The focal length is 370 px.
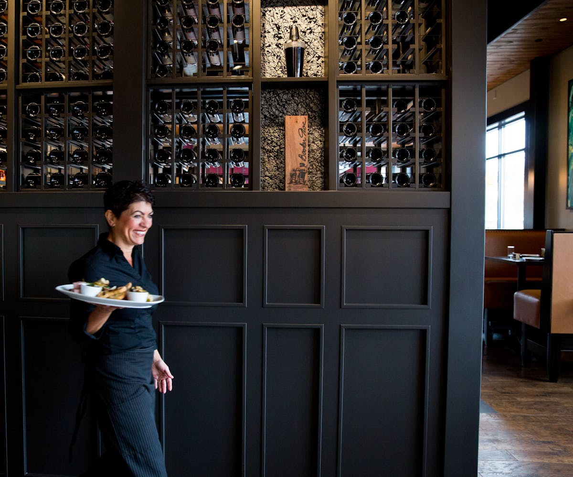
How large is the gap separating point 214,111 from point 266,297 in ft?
3.32

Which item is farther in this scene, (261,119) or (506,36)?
(506,36)

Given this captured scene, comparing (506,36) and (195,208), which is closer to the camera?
(195,208)

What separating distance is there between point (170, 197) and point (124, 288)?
0.72 meters

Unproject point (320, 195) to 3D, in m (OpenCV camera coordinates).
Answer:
(0.17, -0.21, 1.84)

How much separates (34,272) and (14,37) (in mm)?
1281

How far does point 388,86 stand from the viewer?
1898 mm

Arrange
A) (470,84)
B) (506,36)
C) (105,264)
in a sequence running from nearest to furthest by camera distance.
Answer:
(105,264)
(470,84)
(506,36)

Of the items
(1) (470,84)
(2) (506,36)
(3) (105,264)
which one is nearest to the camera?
(3) (105,264)

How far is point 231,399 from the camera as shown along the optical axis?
6.24 ft

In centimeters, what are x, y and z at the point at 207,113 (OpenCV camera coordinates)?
(-42, -66, 197)

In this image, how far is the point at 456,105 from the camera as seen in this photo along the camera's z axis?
1.83 m

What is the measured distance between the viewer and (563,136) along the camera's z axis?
5.64 meters

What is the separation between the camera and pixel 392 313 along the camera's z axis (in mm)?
1862

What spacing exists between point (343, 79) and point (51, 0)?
165 centimetres

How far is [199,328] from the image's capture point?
1904mm

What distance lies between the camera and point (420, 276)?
6.13 ft

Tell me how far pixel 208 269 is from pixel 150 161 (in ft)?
2.11

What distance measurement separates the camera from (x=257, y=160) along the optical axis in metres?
1.88

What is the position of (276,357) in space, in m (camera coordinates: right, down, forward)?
(-0.05, 0.61, 1.88)

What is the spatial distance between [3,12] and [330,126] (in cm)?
193

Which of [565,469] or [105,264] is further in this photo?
[565,469]

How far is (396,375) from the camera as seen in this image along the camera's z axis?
1.88 metres
